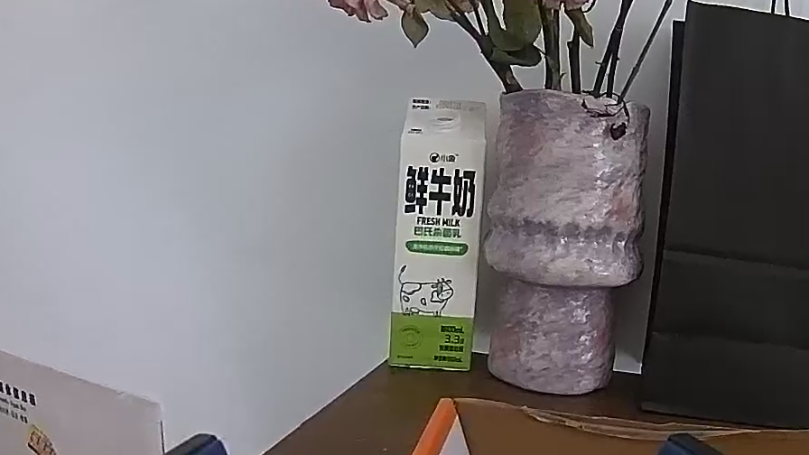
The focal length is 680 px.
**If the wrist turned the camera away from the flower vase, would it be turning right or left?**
Left.

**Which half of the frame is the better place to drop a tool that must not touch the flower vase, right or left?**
Left.

